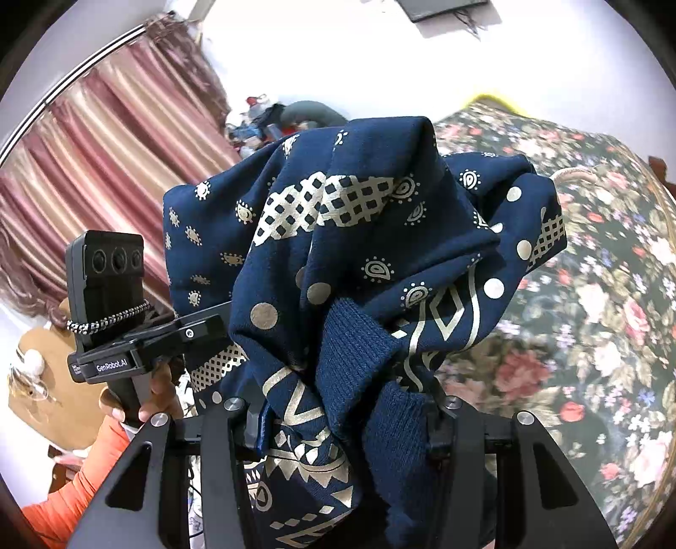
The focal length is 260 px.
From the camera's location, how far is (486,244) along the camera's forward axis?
0.263 ft

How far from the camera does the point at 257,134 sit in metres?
1.50

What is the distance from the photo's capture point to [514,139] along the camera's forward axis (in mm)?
421

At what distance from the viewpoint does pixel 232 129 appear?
1589 millimetres

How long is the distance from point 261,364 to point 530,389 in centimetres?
26.8

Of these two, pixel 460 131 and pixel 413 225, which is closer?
pixel 413 225

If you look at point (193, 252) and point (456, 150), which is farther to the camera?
point (456, 150)

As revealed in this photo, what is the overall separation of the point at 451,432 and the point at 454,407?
0.01 meters

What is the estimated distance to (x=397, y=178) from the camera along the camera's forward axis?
71 mm

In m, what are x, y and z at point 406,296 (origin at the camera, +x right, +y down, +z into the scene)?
(0.022, 0.004, 0.085)

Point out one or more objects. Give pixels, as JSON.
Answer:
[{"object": "floral bedspread", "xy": [592, 317]}, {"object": "ribbed cuff", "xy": [351, 338]}]

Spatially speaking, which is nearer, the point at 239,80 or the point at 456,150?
the point at 456,150

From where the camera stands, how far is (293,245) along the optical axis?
0.08 metres

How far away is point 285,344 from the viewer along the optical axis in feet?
0.27

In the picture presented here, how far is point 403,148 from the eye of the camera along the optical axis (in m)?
0.07

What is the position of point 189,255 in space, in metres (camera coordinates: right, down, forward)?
(-0.079, -0.015, 0.119)

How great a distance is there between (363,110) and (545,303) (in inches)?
61.01

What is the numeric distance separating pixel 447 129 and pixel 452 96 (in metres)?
0.79
